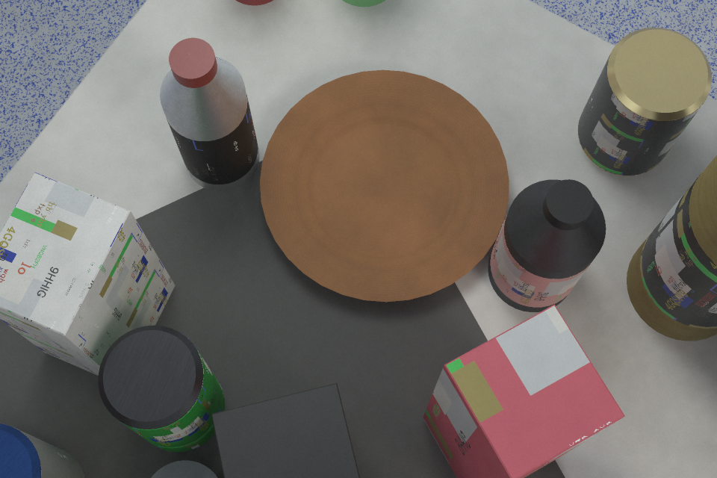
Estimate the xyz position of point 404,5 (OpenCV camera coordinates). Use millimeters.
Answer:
(39, -197, 864)

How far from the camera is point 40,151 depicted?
0.82 m

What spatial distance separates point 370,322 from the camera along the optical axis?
0.78 metres

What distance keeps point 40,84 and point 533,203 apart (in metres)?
1.39

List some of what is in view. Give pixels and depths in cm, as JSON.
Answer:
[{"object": "box", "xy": [518, 401], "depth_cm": 56.4}]

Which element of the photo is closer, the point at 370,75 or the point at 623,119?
the point at 623,119

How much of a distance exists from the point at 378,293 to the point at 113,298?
0.20 m

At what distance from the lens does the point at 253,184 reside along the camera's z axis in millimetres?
811

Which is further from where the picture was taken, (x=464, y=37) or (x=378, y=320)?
(x=464, y=37)

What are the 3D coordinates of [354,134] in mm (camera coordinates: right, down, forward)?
(-3, -84, 821)

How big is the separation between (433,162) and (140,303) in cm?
25.7

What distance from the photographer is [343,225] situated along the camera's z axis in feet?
2.61

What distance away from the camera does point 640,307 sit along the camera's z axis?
0.77 metres

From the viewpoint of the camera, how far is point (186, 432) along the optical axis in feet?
2.22

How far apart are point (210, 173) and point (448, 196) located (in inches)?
7.33

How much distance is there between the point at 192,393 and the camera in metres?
0.64

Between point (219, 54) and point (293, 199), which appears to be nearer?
point (293, 199)

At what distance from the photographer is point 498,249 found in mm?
731
